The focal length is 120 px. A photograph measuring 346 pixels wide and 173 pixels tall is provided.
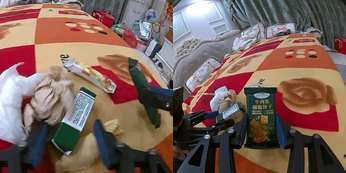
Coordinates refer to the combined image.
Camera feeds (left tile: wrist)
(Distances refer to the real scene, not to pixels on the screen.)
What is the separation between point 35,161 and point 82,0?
2.242 m

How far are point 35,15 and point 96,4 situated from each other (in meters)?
1.912

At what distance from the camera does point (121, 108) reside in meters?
0.165

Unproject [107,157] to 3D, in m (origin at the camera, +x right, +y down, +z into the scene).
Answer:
(0.016, 0.048, 0.068)

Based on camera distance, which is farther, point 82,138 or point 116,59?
point 116,59

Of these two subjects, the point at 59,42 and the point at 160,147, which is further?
the point at 59,42

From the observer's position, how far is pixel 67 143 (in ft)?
0.308

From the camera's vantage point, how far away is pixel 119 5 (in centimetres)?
190.3

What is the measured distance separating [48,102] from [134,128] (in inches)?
4.70

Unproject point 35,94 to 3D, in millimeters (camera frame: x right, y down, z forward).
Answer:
(-49, 8, 104)

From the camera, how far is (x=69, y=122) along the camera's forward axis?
106 mm

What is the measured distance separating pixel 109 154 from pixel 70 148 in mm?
40

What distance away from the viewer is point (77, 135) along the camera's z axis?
10.1 cm

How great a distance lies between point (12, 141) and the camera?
8.4cm

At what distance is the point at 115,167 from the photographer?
6.2 centimetres

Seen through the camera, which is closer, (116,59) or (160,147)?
(160,147)

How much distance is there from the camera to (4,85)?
102 mm
